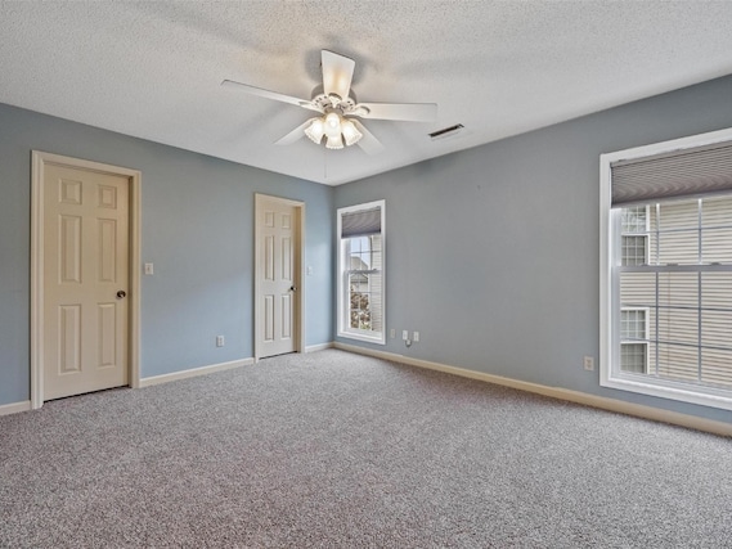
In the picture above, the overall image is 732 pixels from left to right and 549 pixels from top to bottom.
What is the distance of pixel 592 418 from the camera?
2.63 meters

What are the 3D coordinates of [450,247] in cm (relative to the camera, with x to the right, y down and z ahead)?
(99, -31, 395)

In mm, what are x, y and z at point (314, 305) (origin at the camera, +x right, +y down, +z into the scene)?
(-741, 452, 5140)

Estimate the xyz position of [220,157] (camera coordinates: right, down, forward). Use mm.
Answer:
(-1687, -1369, 4150)

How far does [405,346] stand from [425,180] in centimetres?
209

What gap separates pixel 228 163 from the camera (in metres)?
4.26

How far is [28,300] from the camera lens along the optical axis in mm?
3041

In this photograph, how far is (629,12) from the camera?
1778mm

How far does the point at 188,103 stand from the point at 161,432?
252cm

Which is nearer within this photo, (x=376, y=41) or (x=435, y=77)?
(x=376, y=41)

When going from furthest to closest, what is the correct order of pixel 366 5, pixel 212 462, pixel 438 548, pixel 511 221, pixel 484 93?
pixel 511 221 > pixel 484 93 > pixel 212 462 > pixel 366 5 > pixel 438 548

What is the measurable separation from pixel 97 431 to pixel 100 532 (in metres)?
1.28

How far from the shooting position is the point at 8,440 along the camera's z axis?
97.2 inches

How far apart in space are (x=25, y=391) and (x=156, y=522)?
233 cm

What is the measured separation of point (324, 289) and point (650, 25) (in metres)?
4.39

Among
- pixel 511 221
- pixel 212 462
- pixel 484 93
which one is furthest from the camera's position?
pixel 511 221

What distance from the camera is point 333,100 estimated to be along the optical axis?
2.20m

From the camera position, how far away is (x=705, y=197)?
2421 mm

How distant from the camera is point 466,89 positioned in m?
2.55

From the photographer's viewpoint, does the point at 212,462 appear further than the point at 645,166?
No

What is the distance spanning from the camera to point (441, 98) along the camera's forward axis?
268 centimetres

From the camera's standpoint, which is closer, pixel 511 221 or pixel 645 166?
pixel 645 166

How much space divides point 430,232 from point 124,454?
3.41 meters
